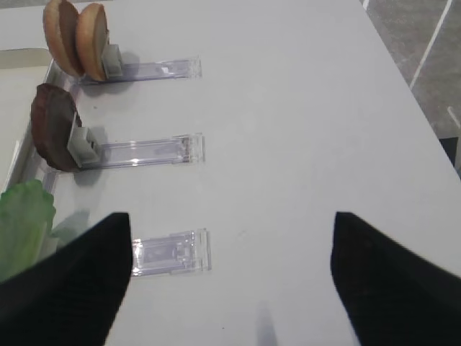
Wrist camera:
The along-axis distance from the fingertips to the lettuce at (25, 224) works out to 14.0cm.
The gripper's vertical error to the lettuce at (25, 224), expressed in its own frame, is 8.2cm down.
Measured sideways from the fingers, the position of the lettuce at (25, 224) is 16.3cm left.
